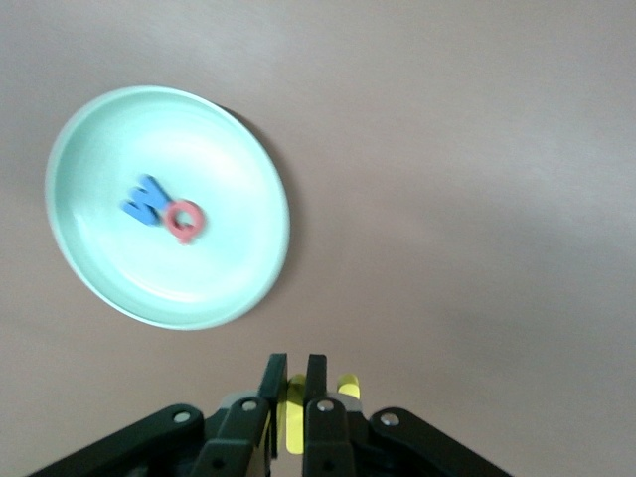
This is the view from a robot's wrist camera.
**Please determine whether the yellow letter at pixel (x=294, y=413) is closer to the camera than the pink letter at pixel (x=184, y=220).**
yes

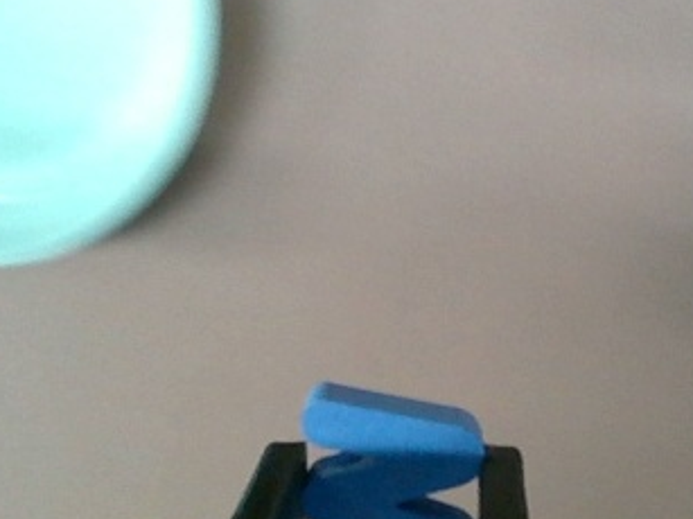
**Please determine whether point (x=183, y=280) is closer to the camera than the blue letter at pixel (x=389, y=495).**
no

